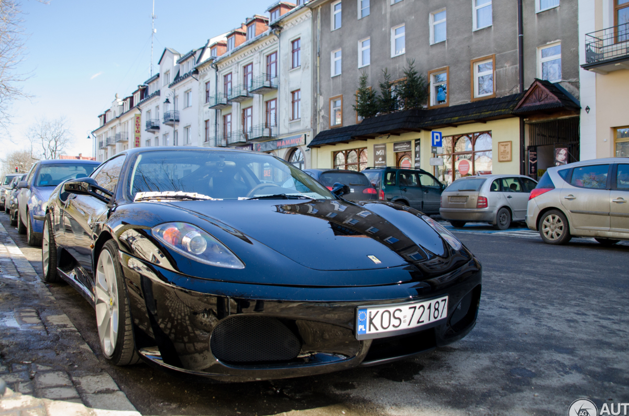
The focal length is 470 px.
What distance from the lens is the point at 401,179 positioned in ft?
46.2

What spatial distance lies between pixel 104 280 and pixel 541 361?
2543mm

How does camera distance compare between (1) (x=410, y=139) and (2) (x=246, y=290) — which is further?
(1) (x=410, y=139)

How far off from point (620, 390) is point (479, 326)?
110cm

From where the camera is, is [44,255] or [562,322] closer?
[562,322]

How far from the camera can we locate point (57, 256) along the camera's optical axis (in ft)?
14.4

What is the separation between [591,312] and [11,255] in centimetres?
709

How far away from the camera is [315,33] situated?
91.1 ft

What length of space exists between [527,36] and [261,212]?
17.8 metres

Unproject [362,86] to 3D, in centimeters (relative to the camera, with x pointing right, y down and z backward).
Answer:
(236, -603, -2344)

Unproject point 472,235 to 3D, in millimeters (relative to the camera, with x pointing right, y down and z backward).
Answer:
(3517, 605, -10515)

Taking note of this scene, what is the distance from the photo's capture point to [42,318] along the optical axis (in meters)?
3.49

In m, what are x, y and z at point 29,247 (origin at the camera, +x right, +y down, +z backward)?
(-4.75, 0.65, -7.80)

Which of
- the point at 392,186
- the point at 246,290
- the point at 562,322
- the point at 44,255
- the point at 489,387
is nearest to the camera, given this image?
the point at 246,290

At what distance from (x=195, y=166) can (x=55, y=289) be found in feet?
7.77

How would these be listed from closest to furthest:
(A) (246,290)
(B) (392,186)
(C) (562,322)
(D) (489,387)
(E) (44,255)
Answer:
1. (A) (246,290)
2. (D) (489,387)
3. (C) (562,322)
4. (E) (44,255)
5. (B) (392,186)

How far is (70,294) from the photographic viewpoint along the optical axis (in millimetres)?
4376

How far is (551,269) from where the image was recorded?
572cm

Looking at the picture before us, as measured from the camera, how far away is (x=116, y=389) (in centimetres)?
224

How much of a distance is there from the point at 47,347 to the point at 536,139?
18.0 metres

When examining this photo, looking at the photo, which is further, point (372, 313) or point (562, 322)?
point (562, 322)

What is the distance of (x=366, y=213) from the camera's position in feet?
9.76

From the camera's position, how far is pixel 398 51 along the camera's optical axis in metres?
22.6
